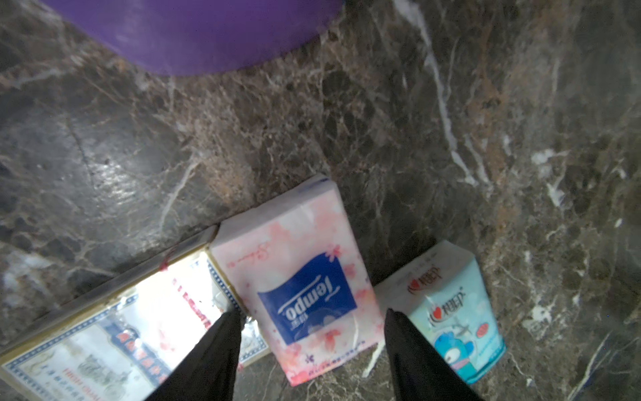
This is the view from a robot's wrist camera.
Would the teal pack at (435, 290) survive a crop that discards the right half of the image? No.
Should a gripper that must stay clear of the teal pack at (435, 290) avoid moving right from the white-and-pink pack at (285, 254), as seen by the camera? Yes.
